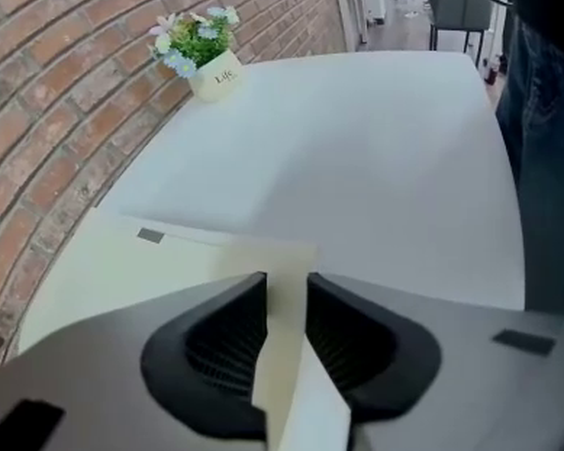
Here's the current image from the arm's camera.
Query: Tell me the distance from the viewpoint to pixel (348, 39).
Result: 126.8 cm.
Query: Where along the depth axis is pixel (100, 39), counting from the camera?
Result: 23.9 cm.
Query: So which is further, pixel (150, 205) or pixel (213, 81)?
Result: Pixel (213, 81).
